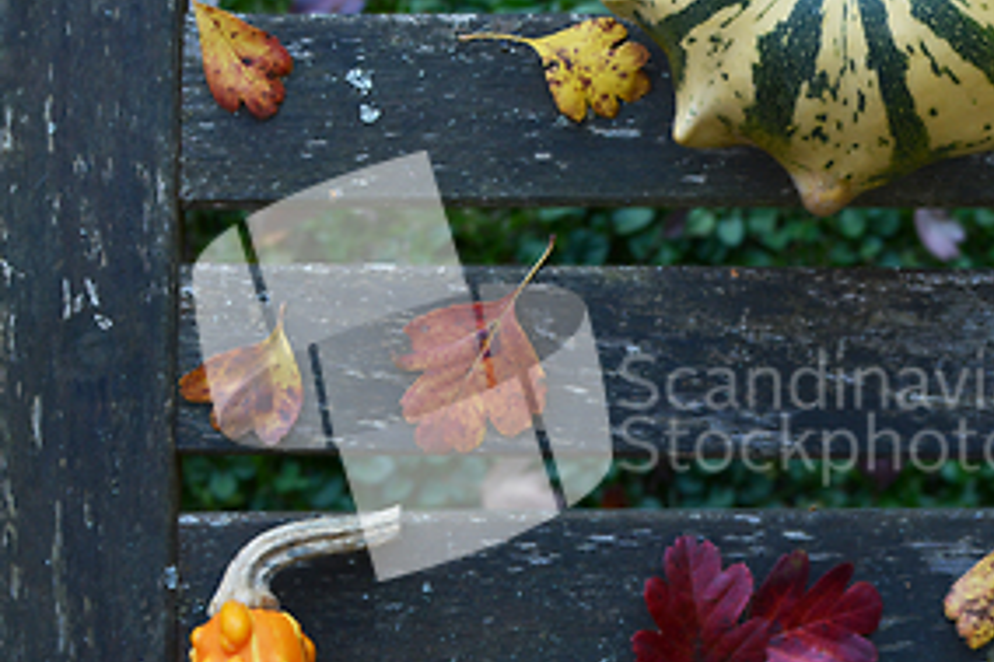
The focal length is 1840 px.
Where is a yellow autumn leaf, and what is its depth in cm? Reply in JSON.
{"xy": [589, 64], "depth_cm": 45.7}
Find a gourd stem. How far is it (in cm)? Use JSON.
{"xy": [295, 551], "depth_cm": 44.1}
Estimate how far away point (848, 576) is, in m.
0.457
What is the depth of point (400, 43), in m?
0.464
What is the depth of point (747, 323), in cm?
46.5
